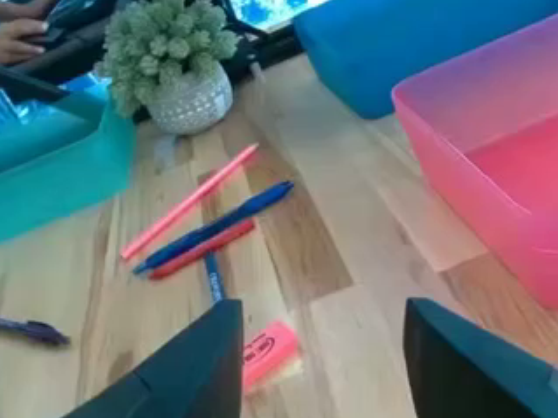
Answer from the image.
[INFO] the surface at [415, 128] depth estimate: 34.9 cm
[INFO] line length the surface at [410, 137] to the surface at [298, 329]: 14.8 cm
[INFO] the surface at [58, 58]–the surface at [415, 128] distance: 84.8 cm
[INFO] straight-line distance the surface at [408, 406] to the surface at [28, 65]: 97.1 cm
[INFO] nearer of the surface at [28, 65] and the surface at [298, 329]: the surface at [298, 329]
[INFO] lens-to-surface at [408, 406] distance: 25.8 cm
